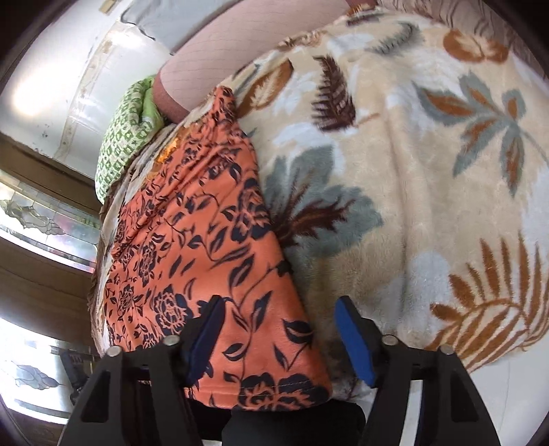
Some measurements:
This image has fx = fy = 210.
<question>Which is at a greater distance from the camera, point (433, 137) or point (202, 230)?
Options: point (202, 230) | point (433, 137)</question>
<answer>point (202, 230)</answer>
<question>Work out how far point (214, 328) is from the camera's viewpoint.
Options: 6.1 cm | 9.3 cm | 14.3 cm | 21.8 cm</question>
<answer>9.3 cm</answer>
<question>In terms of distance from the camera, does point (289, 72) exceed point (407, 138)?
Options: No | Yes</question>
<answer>Yes</answer>
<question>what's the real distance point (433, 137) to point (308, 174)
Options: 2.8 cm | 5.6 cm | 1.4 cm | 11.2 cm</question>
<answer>11.2 cm</answer>
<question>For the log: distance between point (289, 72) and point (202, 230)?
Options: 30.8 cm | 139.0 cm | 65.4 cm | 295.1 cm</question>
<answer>30.8 cm</answer>
